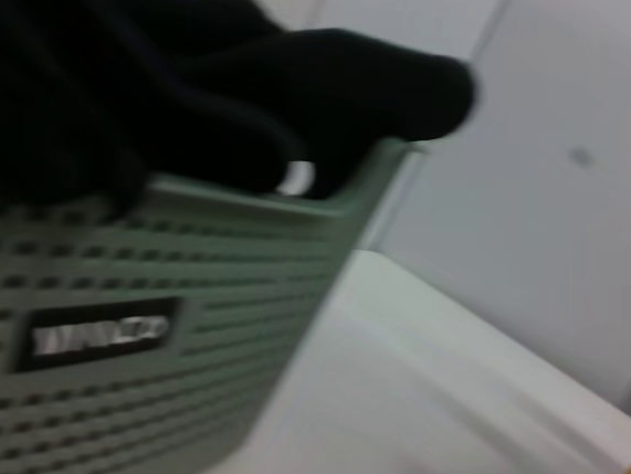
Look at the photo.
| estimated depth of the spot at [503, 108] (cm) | 94.0 |
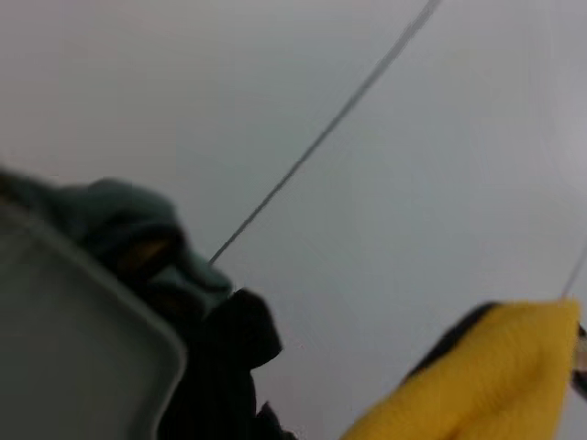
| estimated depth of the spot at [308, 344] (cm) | 52.6 |
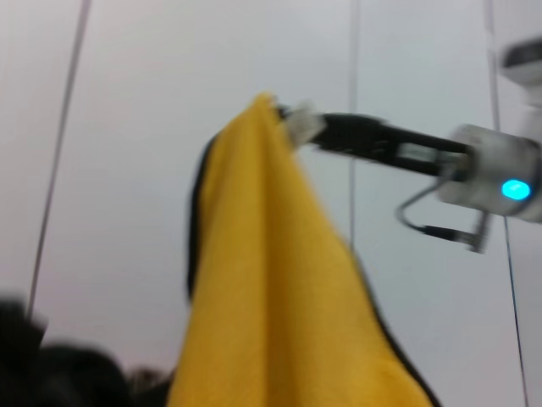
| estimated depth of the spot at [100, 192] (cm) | 51.7 |
